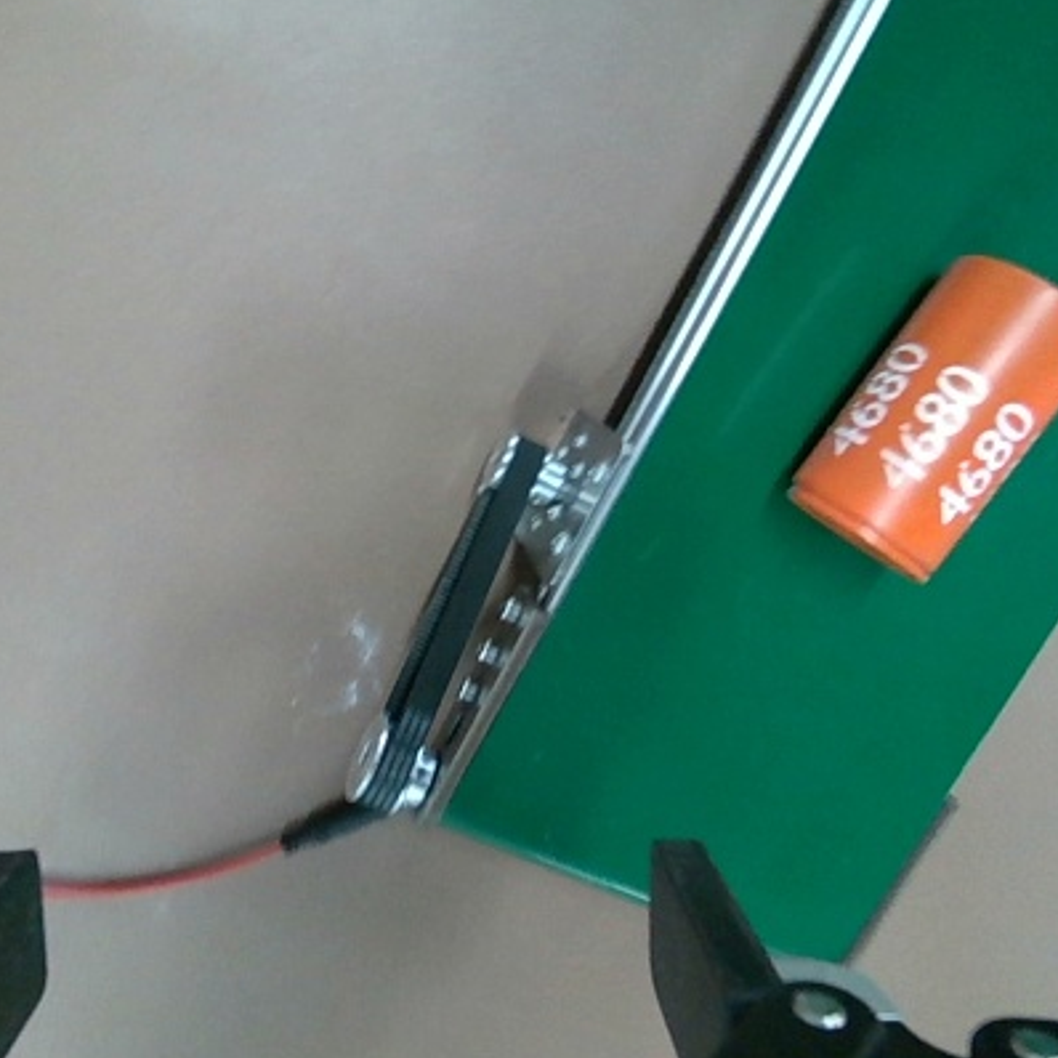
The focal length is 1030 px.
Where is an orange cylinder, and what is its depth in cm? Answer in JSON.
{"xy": [998, 346], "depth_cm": 27.6}
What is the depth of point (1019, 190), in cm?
28.9
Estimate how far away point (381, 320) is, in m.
0.35
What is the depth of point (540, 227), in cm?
34.8
